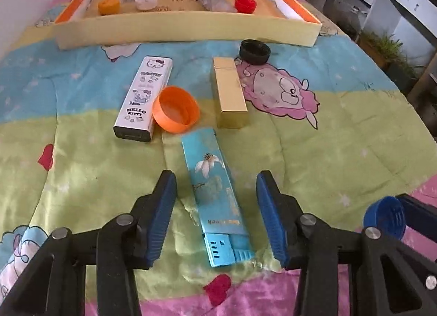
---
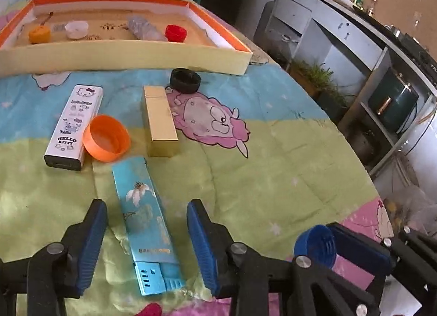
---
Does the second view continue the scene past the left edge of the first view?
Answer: No
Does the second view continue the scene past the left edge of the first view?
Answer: No
